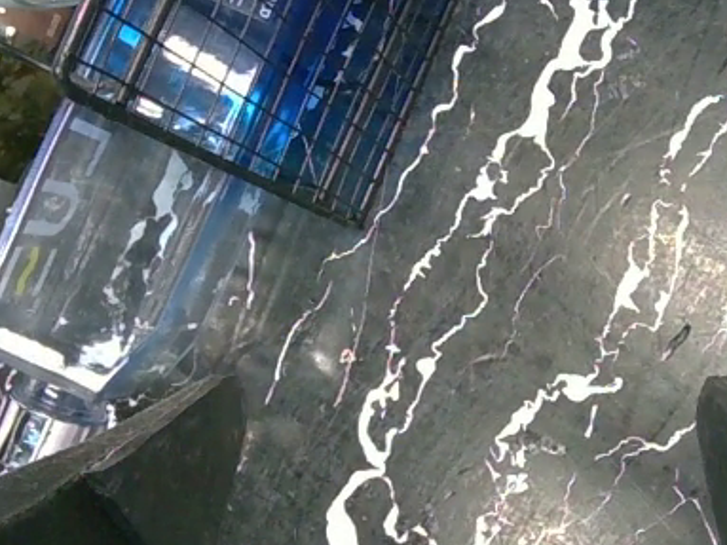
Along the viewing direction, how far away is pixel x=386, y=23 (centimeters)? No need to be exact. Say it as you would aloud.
Thirty-three centimetres
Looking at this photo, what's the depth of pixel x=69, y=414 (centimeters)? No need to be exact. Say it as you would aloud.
Thirty centimetres
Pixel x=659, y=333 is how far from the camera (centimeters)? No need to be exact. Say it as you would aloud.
Twenty-seven centimetres
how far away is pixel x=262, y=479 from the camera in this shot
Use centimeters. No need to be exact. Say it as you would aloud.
Thirty-three centimetres
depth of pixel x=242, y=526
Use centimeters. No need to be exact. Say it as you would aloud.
Thirty-three centimetres
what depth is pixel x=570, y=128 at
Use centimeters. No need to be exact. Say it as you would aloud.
Twenty-nine centimetres
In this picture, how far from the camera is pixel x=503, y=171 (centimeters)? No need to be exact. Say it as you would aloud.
Thirty centimetres
